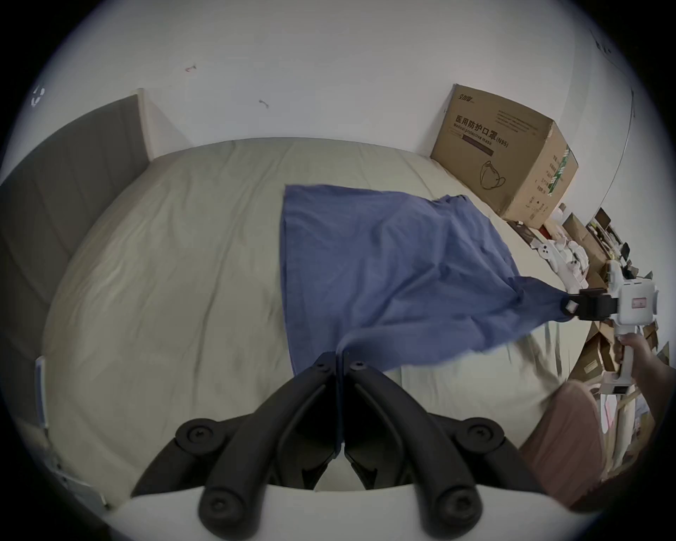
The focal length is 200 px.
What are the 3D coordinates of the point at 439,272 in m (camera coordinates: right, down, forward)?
(0.169, 0.002, 0.309)

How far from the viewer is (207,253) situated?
0.915 feet

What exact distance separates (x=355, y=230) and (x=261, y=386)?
11.35 inches

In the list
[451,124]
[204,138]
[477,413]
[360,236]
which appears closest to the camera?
[477,413]

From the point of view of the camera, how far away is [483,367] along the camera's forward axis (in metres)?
0.226

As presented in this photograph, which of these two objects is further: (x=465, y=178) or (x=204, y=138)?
(x=465, y=178)

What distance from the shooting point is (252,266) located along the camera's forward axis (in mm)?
278

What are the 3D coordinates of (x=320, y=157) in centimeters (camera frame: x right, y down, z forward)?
(-6.1, -38.8, 60.8)

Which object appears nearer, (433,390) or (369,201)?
(433,390)

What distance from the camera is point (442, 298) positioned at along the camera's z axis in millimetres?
275

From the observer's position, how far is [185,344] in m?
0.187

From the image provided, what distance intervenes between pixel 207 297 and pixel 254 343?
0.096 meters

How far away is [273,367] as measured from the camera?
196 millimetres

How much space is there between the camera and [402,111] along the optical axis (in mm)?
766

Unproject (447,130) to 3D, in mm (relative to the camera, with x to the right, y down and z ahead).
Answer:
(598, -774, 813)

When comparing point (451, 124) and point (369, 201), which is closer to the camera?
point (369, 201)

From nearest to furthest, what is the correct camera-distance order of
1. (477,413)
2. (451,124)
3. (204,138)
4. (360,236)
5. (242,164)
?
(477,413), (360,236), (242,164), (204,138), (451,124)

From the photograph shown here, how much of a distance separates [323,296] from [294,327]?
0.058 metres

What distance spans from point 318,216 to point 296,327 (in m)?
0.219

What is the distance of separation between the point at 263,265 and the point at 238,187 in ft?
0.881

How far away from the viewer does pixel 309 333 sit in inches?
9.00

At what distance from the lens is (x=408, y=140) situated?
0.897 m

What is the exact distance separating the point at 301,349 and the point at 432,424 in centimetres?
18.8
